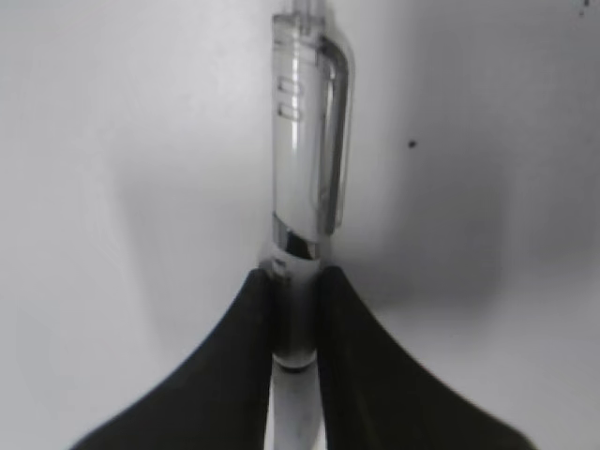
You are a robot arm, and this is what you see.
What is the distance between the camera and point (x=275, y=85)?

9.6 cm

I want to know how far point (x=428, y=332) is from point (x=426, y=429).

7.0 cm

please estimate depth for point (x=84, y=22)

9.6 cm

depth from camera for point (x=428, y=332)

12.5 cm

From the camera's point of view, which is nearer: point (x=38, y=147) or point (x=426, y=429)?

point (x=426, y=429)

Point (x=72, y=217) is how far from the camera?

11.7 cm

